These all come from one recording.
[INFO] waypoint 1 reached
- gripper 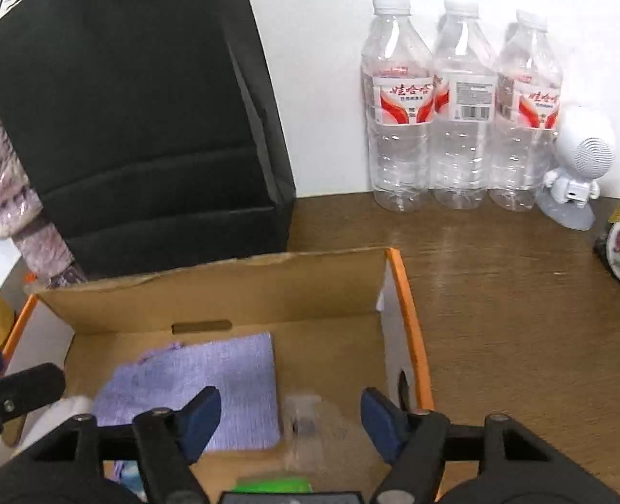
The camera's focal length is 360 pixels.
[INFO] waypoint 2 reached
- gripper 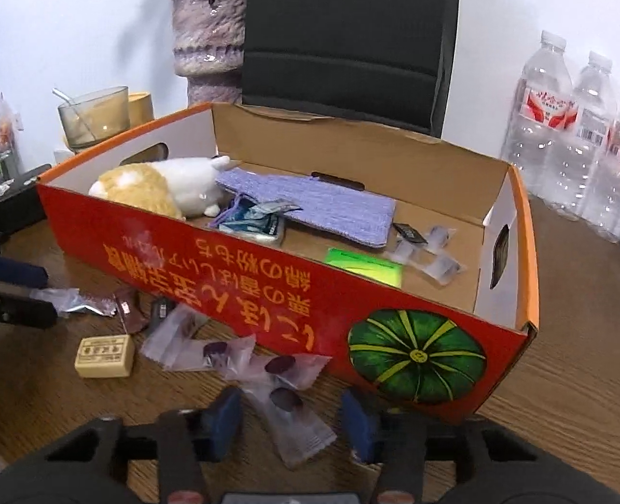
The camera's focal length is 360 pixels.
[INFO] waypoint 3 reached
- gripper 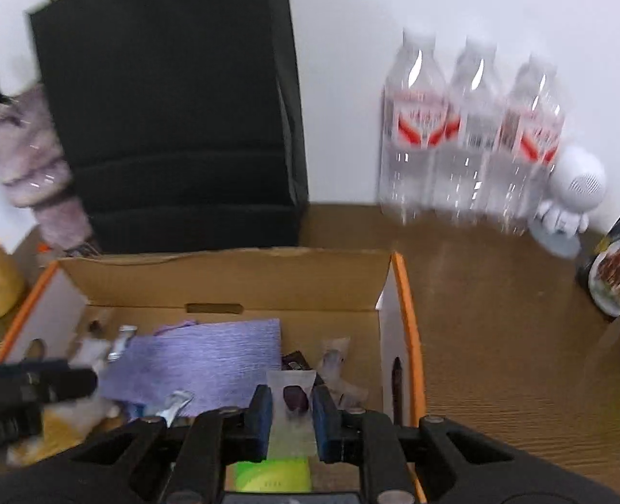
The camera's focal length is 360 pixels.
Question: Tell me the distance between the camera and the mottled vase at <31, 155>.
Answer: 32.5 cm

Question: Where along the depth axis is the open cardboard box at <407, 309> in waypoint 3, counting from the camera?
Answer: 23.0 cm

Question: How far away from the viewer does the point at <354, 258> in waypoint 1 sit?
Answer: 24.4 cm

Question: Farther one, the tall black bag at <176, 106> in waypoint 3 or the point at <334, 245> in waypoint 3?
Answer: the point at <334, 245> in waypoint 3

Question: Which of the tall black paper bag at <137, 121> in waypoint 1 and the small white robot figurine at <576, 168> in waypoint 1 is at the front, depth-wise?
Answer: the tall black paper bag

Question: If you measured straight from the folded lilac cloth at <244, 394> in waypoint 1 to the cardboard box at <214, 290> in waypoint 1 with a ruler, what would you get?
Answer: 8.3 cm

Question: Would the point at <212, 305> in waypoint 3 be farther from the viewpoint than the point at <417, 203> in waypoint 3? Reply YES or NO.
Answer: NO

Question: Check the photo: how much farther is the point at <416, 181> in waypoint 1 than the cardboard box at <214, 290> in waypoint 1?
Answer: 10.4 cm

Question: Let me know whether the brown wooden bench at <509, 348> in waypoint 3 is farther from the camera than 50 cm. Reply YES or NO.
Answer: NO

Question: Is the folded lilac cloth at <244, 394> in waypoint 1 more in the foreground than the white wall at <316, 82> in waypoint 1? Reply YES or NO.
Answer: YES

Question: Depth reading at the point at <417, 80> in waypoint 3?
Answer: 32.0 cm

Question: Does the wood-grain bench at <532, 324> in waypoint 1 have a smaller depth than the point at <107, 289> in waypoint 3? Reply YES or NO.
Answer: YES

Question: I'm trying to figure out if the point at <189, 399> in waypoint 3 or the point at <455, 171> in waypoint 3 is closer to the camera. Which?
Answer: the point at <189, 399> in waypoint 3

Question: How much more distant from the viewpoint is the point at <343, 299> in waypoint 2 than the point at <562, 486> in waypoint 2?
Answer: 9.4 cm

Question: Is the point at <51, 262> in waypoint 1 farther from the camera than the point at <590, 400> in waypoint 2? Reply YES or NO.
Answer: YES

